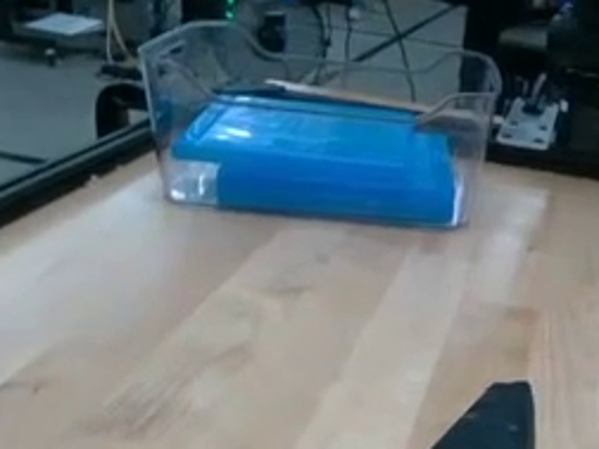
the spot at pixel <402, 131> depth (inches) = 25.9
distance camera to the spot at pixel <101, 58> (inches) = 194.2
estimated depth of the spot at pixel <1, 426> (inches) = 14.2
line length the spot at pixel <1, 426> to the spot at pixel <101, 58> (inches) = 188.6
the spot at pixel <227, 127> depth (inches) = 24.5
camera proximity the spot at pixel <158, 286> vs the spot at pixel <184, 376> = spot at pixel <184, 376>
camera depth of the spot at pixel <131, 443> (inches) = 13.8
